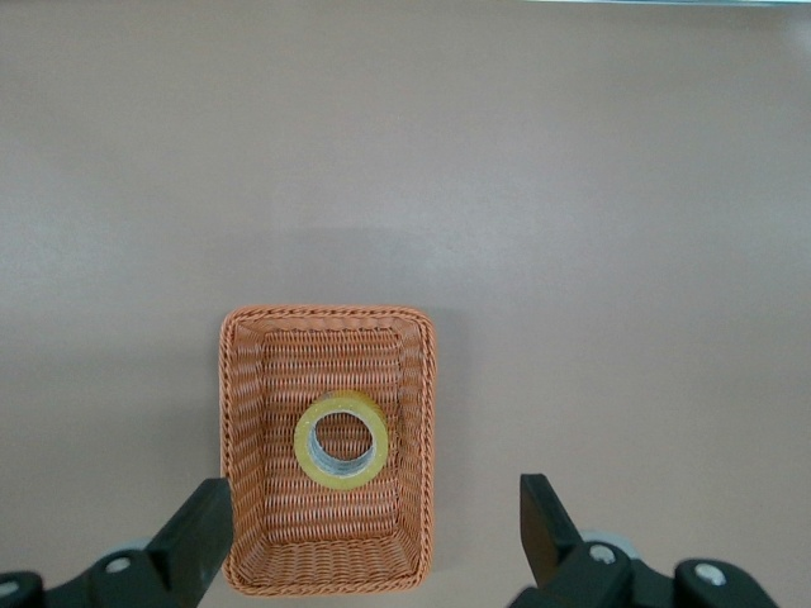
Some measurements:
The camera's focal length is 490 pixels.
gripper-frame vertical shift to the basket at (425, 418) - 4.6 inches down
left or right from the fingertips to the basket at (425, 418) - right
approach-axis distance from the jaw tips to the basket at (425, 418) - 15.4 inches
